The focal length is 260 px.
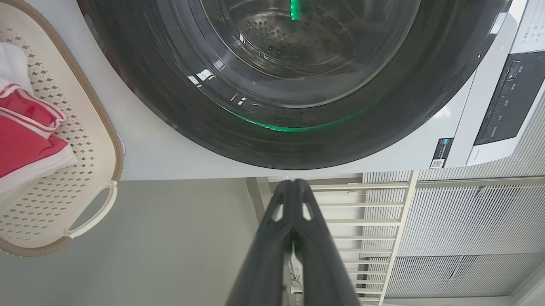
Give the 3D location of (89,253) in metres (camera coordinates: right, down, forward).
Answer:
(-0.414, 0.228, 0.589)

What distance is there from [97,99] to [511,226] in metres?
2.555

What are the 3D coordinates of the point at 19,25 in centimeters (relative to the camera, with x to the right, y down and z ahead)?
(-31.4, -15.9, 32.4)

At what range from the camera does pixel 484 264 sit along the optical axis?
1.984 meters

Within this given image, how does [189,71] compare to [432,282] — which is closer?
[189,71]

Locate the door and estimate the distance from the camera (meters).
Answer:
(292,140), 0.434 meters

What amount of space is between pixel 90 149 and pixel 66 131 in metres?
0.045

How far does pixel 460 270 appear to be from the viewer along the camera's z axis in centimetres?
205.8

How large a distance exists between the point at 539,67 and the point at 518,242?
7.152ft

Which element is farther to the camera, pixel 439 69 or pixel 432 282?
pixel 432 282

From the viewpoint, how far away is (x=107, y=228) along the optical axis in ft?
2.095

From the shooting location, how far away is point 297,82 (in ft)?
1.401

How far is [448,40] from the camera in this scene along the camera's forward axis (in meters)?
0.301

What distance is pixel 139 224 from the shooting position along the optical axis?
2.505 ft

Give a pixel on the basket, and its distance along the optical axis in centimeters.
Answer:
[92,120], 44.3 centimeters

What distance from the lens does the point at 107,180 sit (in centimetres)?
47.4

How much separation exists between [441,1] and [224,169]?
0.399 m

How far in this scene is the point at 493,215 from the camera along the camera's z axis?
170.7 cm

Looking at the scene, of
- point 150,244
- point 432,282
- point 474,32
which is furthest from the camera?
point 432,282
